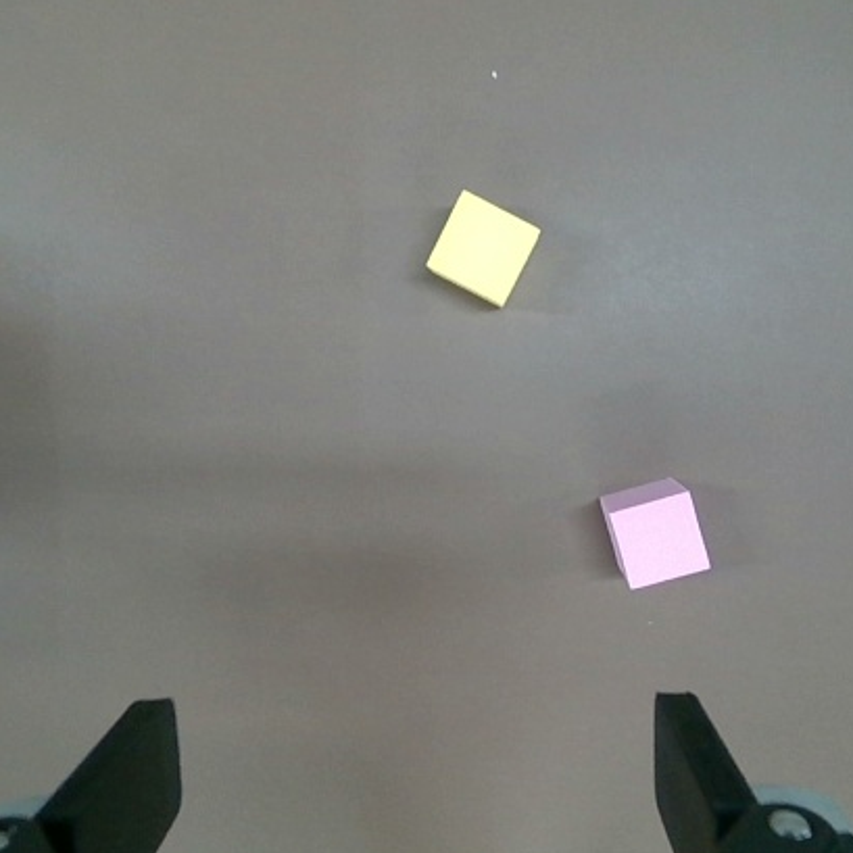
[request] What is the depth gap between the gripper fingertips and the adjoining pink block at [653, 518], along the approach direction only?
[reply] Approx. 413mm.
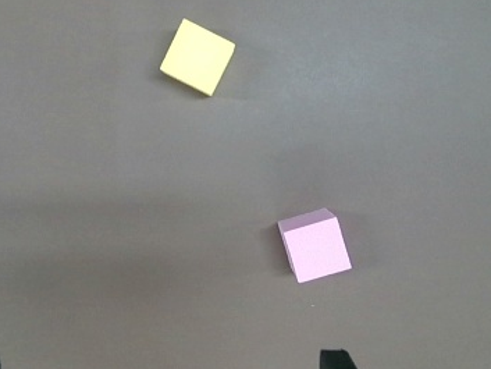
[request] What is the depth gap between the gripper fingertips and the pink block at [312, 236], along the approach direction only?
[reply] Approx. 414mm.
